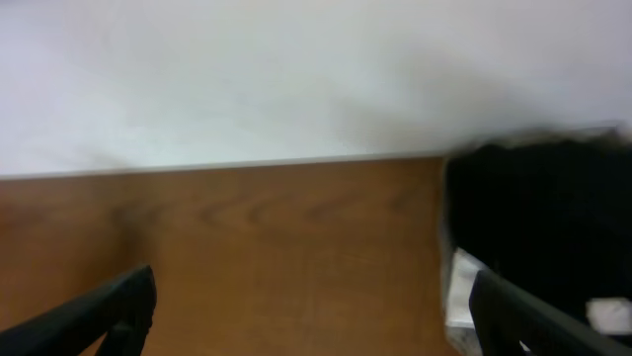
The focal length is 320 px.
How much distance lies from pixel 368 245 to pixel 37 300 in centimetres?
59.2

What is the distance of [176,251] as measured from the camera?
552mm

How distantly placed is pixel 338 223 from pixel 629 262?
1.090 feet

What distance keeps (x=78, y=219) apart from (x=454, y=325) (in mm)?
703

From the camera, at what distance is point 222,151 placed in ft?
1.91

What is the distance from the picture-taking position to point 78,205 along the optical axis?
2.183 ft

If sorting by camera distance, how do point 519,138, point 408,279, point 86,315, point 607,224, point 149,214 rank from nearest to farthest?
point 86,315, point 607,224, point 408,279, point 519,138, point 149,214

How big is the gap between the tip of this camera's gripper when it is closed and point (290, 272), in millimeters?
409

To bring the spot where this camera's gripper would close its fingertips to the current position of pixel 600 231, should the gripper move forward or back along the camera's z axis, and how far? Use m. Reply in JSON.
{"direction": "forward", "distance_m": 0.205}

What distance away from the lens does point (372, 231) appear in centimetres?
49.1

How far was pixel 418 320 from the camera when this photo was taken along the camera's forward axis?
1.358ft

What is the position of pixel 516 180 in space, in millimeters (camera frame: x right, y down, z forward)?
(223, 4, 349)

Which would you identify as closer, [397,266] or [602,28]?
[602,28]

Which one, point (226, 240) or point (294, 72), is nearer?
point (294, 72)

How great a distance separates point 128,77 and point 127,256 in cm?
31.6

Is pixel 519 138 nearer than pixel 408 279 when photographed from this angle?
No

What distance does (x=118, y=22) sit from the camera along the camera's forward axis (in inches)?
14.81

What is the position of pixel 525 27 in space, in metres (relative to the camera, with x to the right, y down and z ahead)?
(0.224, -0.157, 0.334)

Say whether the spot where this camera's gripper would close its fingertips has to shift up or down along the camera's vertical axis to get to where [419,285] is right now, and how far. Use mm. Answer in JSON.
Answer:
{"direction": "down", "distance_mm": 114}

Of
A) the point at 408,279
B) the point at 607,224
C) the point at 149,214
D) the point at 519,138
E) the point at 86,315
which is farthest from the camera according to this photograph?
the point at 149,214

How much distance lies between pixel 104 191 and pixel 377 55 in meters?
0.62

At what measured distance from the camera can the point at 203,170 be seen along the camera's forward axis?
0.64 metres

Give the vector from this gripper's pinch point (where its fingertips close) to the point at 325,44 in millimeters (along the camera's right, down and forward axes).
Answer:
(15, -189, 281)

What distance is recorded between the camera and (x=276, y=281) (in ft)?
1.59

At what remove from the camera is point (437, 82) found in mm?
405

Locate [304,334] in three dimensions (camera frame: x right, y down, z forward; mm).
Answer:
(-12, 216, 437)

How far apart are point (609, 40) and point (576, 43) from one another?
0.101 feet
